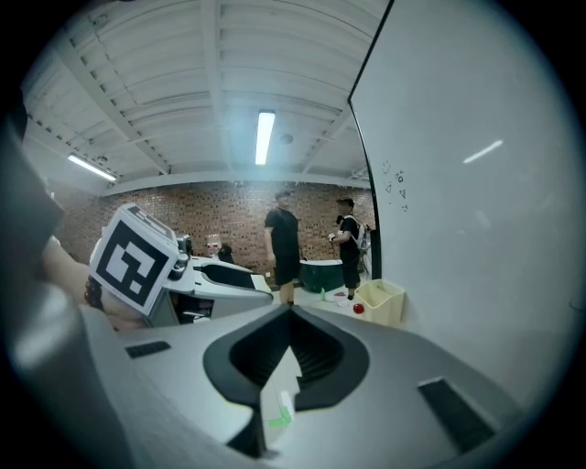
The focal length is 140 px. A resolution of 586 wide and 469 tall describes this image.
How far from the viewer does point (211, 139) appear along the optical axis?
1922 millimetres

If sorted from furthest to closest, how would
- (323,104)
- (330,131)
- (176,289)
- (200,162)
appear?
(200,162)
(330,131)
(323,104)
(176,289)

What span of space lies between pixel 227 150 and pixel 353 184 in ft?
10.883

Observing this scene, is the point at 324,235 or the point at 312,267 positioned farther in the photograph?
the point at 324,235

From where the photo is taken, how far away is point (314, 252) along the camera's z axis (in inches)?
125.93

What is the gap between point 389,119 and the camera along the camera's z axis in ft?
0.892

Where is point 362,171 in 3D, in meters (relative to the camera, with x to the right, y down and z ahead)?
(1.818, -1.598, 3.244)

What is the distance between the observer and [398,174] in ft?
0.973

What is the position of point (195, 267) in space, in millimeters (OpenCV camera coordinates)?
(-123, 43, 151)

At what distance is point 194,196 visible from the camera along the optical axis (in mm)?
2581

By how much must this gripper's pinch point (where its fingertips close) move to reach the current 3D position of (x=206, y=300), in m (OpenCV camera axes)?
(-0.078, 0.014, 0.008)

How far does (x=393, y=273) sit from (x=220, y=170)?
3.421 meters

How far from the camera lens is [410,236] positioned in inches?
11.08

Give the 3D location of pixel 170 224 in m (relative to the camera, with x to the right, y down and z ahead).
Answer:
(-2.607, -0.165, 2.396)

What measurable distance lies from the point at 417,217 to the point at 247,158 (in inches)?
121.70

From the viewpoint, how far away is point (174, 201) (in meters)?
2.448

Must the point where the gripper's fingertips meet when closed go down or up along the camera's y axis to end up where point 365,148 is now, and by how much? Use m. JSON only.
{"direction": "up", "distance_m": 0.355}

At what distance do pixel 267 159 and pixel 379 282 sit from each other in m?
3.153

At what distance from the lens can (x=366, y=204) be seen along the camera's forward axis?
3768mm

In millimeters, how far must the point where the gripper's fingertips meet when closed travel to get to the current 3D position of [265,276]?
2990

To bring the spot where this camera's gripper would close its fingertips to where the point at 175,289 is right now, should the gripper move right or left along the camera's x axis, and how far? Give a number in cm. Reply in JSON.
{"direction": "left", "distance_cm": 9.1}

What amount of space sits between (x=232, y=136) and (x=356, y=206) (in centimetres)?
340.5

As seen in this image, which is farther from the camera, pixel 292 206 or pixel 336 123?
pixel 292 206

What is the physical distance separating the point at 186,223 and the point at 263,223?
166.7cm

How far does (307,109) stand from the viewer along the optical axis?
1.630 metres

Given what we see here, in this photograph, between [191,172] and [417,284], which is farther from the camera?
[191,172]

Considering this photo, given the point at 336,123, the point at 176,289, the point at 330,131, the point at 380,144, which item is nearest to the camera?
the point at 176,289
